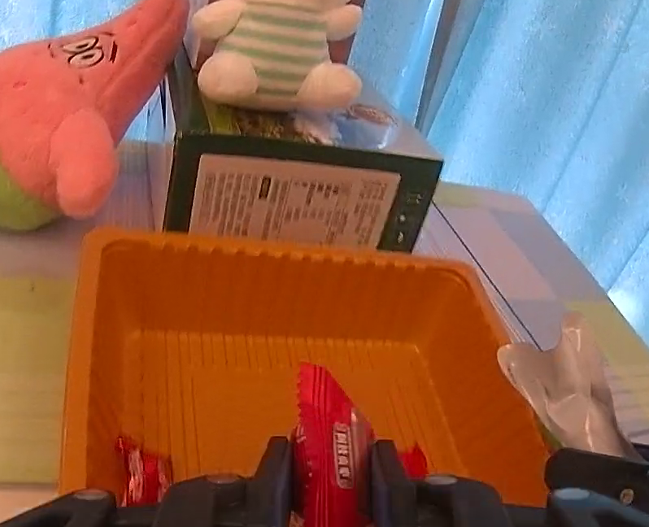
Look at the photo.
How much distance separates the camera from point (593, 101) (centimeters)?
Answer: 73.6
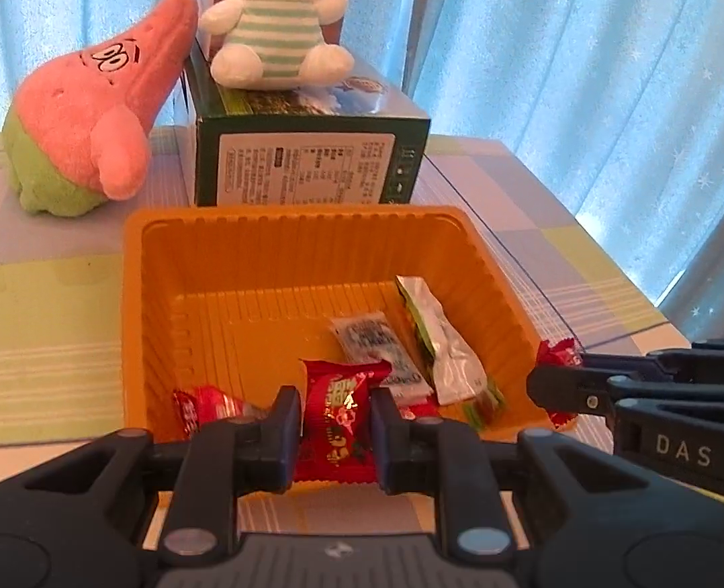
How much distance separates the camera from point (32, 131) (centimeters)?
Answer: 34.9
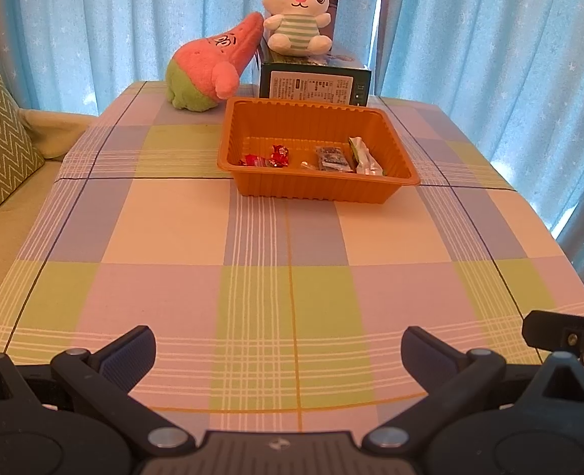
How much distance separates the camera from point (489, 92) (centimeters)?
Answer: 88.5
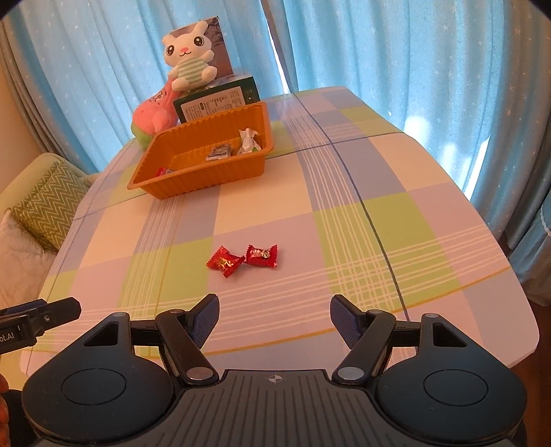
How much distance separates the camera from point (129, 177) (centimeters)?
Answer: 57.2
